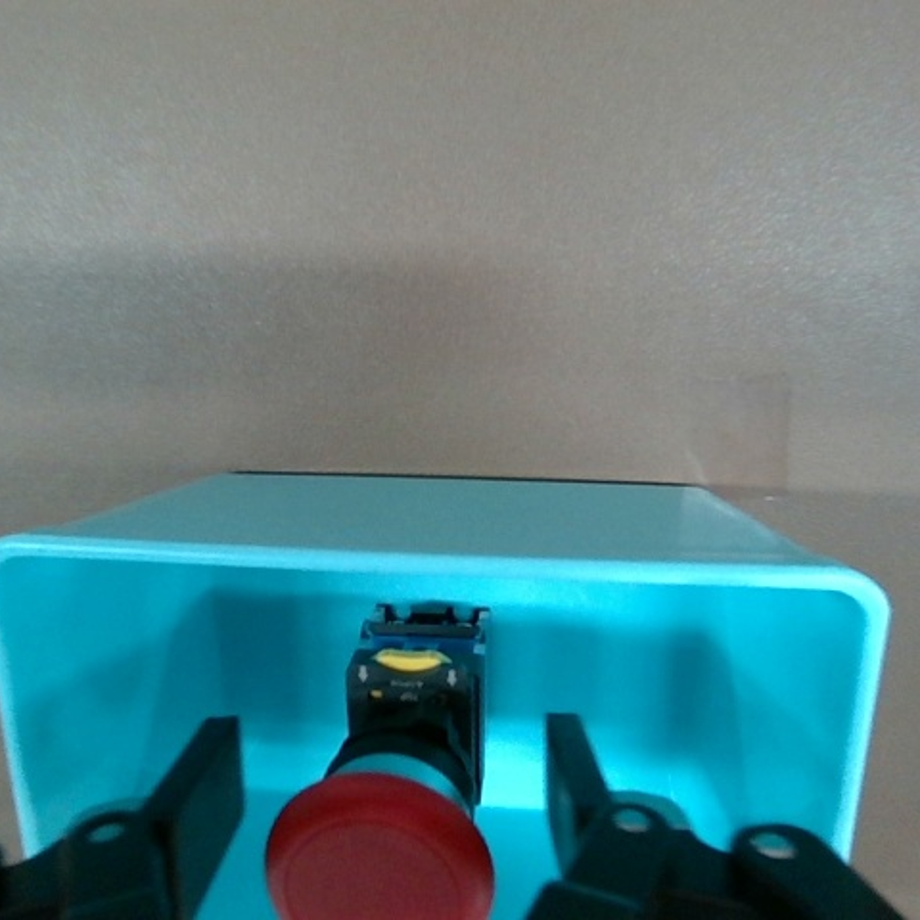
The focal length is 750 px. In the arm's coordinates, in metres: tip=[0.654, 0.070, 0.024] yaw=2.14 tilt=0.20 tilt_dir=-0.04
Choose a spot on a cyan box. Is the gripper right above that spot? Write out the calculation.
Cyan box: at (397, 558)
Going straight down, the gripper lands at: (417, 668)
Gap right in the picture ≈ 0.009 m, ignoring height (the point only appears left of the landing spot because of the viewpoint)
Gap up in the picture ≈ 0.058 m
Picture right, in the arm's axes = (cos(yaw), sin(yaw)) = (cos(2.14), sin(2.14)) = (-0.539, 0.842)
Picture up, in the arm's axes = (-sin(yaw), cos(yaw)) = (-0.842, -0.539)
Move = gap right · picture right + gap up · picture up = 0.009 · (-0.539, 0.842) + 0.058 · (-0.842, -0.539) = (-0.054, -0.024) m
New position = tip + move = (0.654, 0.070) + (-0.054, -0.024) = (0.600, 0.046) m
Length of the move = √((-0.054)² + (-0.024)²) = 0.059 m
Lined up (within 0.02 m)? 0.059 ≥ 0.02, so no
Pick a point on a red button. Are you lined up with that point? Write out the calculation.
Red button: at (382, 871)
Going straight down, the gripper lands at: (417, 668)
Gap right in the picture ≈ 0.007 m, ignoring height (the point only appears left of the landing spot because of the viewpoint)
Gap up in the picture ≈ 0.012 m, ignoring height (the point only appears below the landing spot because of the viewpoint)
Picture right, in the arm's axes = (cos(yaw), sin(yaw)) = (cos(2.14), sin(2.14)) = (-0.539, 0.842)
Picture up, in the arm's axes = (-sin(yaw), cos(yaw)) = (-0.842, -0.539)
Move = gap right · picture right + gap up · picture up = 0.007 · (-0.539, 0.842) + 0.012 · (-0.842, -0.539) = (-0.014, -0.001) m
New position = tip + move = (0.654, 0.070) + (-0.014, -0.001) = (0.640, 0.069) m
Length of the move = √((-0.014)² + (-0.001)²) = 0.014 m
Lined up (within 0.02 m)? 0.014 < 0.02, so yes
